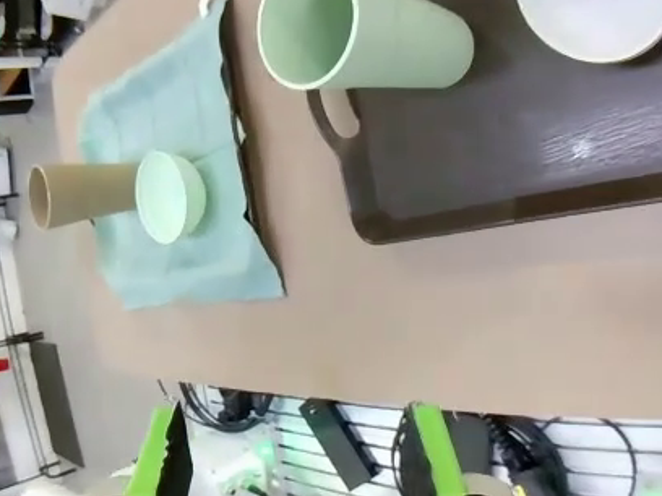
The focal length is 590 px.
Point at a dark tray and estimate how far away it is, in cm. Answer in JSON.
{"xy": [545, 133], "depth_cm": 40.3}
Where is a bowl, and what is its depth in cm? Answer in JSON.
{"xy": [171, 185], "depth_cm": 68.5}
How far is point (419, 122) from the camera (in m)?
0.483
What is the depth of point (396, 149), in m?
0.506
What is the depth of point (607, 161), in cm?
37.2
